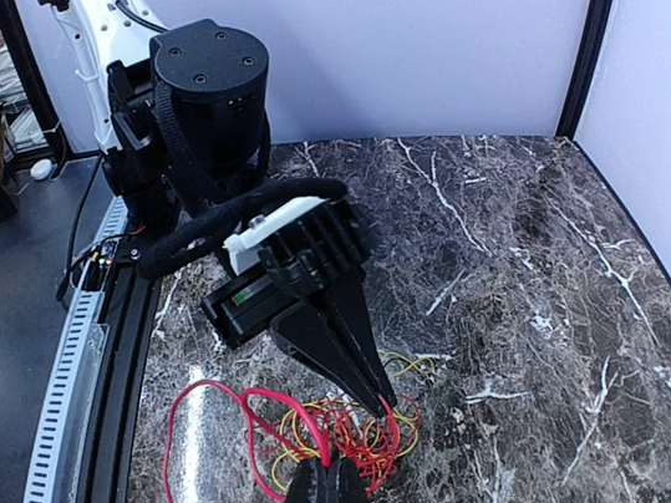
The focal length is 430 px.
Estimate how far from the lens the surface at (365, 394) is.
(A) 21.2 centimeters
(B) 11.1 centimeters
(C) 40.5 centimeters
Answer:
(A) 21.2 centimeters
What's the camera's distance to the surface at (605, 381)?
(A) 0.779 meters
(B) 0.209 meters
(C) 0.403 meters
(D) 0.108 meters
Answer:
(C) 0.403 meters
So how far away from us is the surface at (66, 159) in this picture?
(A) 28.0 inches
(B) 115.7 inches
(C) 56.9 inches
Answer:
(A) 28.0 inches
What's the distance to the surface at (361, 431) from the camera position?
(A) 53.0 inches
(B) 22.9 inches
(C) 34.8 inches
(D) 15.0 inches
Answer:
(D) 15.0 inches
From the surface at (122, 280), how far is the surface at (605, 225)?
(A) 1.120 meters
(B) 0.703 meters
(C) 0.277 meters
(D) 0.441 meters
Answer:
(B) 0.703 meters
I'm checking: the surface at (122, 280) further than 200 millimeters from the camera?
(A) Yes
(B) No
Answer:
(A) Yes
